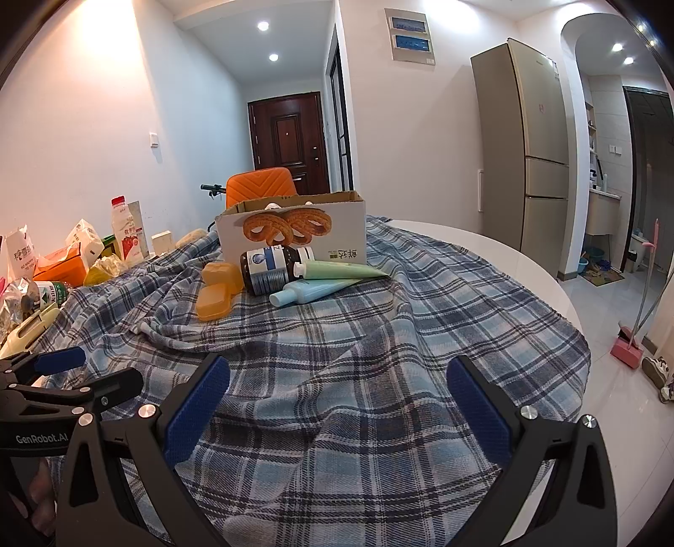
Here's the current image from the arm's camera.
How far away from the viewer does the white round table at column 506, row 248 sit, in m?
0.389 meters.

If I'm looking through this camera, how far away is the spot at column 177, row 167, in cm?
146.0 centimeters.

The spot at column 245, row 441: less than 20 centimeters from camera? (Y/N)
Y.

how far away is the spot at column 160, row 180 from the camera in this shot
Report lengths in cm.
125.3 centimeters.

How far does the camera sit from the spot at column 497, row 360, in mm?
168 millimeters.

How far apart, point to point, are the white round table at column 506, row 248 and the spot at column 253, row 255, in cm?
41.3 centimeters.

